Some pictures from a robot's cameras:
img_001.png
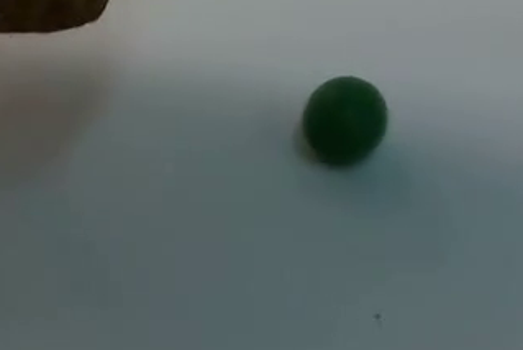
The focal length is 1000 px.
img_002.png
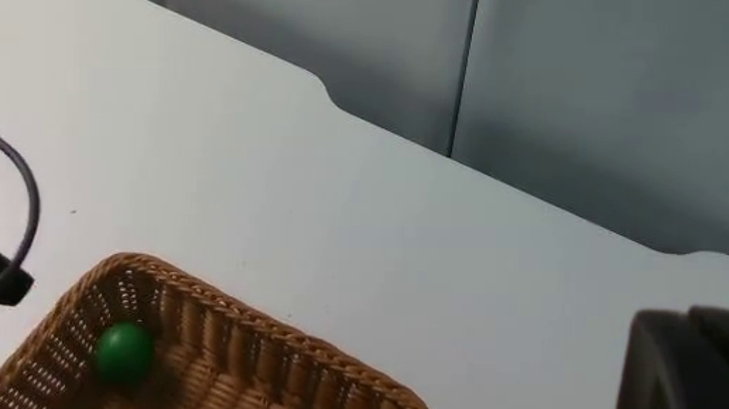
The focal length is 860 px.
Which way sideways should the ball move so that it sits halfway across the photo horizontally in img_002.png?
right
